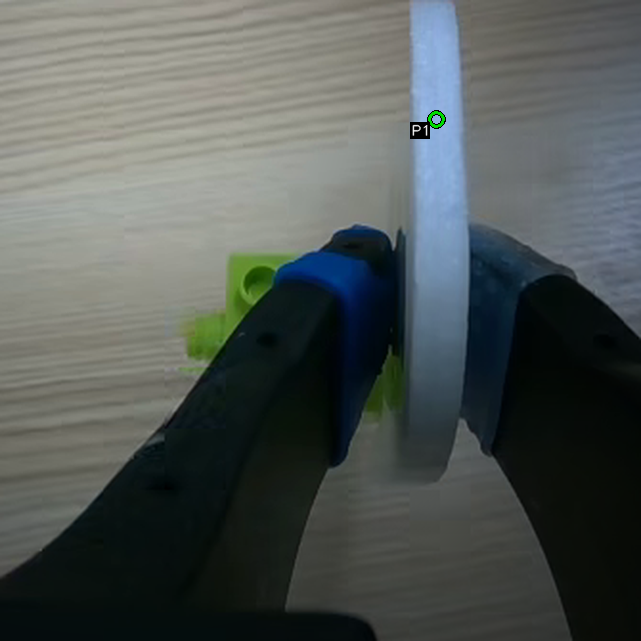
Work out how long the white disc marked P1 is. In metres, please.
approximately 0.082 m
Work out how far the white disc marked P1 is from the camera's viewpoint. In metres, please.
approximately 0.121 m
